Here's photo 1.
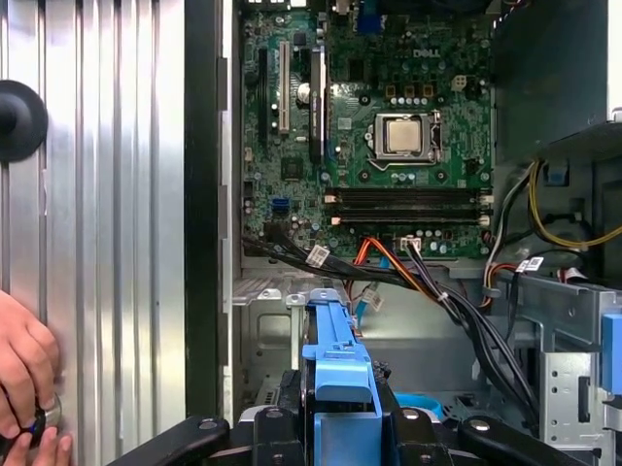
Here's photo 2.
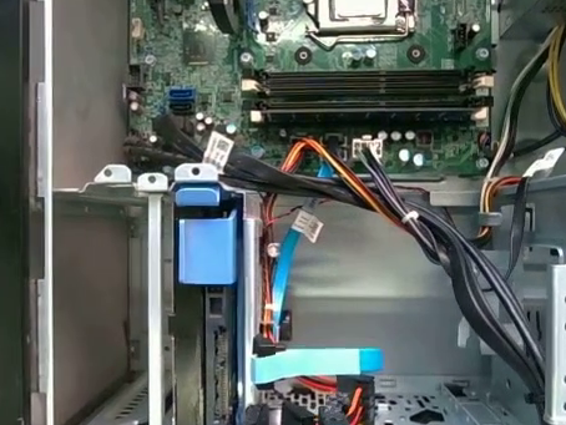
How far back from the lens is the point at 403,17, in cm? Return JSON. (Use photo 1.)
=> {"estimate_cm": 37.3}
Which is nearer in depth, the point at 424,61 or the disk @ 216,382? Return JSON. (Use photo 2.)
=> {"estimate": "disk @ 216,382"}
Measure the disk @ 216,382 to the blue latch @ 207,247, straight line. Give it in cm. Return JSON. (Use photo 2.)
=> {"estimate_cm": 5.7}
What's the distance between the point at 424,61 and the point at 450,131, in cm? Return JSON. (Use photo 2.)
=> {"estimate_cm": 5.0}
